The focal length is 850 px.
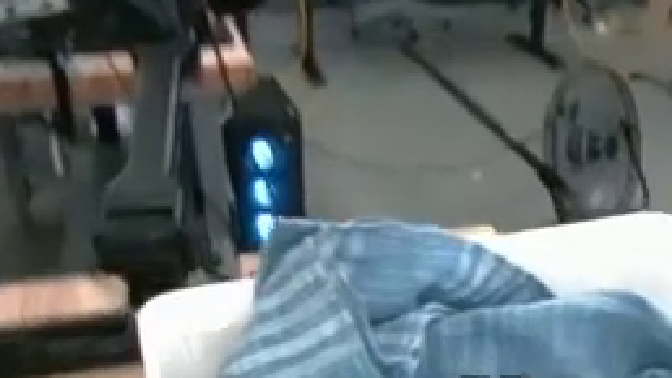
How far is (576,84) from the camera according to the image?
2.690 metres

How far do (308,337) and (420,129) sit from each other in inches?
131.03

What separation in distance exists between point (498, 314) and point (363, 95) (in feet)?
12.208

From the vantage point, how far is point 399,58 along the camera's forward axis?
15.658ft

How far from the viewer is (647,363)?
50.3 cm

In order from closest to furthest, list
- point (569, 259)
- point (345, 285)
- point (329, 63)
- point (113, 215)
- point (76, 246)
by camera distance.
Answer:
point (345, 285)
point (569, 259)
point (113, 215)
point (76, 246)
point (329, 63)

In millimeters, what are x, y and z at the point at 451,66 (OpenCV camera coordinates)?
(641, -658, 4653)

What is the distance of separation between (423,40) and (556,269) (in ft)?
15.001

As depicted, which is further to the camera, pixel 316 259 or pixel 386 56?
pixel 386 56

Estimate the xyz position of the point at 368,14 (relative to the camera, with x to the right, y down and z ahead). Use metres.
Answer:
(0.202, -0.973, 4.917)

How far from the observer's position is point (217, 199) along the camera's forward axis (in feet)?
8.481

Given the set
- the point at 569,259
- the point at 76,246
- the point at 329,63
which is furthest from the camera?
the point at 329,63

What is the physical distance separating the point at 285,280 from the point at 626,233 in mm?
247

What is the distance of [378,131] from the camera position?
3.732 meters

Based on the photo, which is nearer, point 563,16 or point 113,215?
point 113,215

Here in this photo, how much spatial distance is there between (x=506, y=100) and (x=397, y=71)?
69.2 centimetres

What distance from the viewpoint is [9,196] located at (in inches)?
117.62

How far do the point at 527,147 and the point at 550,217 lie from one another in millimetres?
644

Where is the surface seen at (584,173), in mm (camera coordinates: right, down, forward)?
(803, -52, 2681)

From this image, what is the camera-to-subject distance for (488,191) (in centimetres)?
312.5

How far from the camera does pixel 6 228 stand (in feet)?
9.265

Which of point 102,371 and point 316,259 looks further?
point 102,371

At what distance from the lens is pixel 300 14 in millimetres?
4637
